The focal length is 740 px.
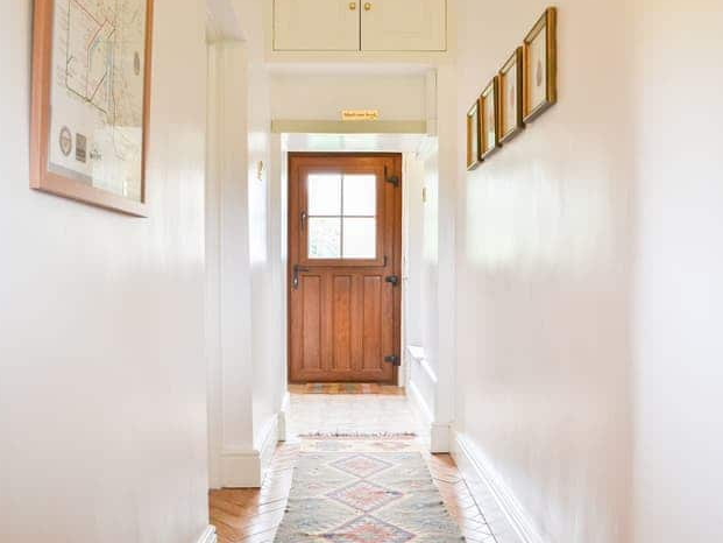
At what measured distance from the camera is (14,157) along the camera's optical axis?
37.2 inches

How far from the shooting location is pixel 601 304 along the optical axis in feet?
4.97

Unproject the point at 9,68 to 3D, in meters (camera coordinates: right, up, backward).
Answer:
(-0.44, 0.26, -0.94)

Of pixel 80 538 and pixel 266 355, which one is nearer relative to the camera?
pixel 80 538

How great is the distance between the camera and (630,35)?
1.36m

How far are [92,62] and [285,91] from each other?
2.79 metres

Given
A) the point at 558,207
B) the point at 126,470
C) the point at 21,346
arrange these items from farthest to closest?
the point at 558,207
the point at 126,470
the point at 21,346

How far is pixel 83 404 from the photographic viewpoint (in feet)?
3.91

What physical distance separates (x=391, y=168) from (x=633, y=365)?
4.71 m

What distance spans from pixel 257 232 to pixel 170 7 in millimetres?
1642

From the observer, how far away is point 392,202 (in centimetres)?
594

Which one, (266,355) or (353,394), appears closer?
(266,355)

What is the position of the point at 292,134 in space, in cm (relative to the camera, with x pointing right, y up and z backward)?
(-37, 73, -397)

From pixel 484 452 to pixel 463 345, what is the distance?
24.1 inches

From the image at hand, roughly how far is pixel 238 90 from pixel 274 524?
1710 millimetres

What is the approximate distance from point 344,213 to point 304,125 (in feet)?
6.96

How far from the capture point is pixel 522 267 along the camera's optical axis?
7.31ft

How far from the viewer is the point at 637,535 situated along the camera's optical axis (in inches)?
52.9

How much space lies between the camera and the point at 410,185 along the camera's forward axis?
568 cm

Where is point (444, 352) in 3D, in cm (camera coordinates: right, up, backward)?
(41, -40, -367)

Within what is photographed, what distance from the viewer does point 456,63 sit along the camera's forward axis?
3611 mm

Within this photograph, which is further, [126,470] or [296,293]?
[296,293]

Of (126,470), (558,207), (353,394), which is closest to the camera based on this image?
(126,470)
